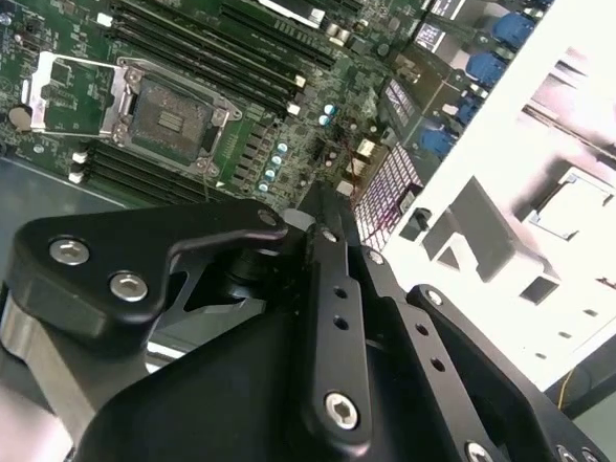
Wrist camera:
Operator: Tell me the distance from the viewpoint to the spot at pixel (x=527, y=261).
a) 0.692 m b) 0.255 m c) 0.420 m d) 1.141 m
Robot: b)
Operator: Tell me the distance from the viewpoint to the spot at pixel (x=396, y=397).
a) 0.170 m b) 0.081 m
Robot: b)
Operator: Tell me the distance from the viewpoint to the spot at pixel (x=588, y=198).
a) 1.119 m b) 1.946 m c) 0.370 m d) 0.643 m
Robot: c)
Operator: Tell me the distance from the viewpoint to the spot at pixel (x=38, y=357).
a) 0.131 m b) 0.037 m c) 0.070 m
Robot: c)
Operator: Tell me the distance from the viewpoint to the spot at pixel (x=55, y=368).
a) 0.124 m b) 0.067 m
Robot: b)
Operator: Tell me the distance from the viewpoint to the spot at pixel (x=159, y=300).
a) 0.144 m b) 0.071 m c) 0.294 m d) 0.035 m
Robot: b)
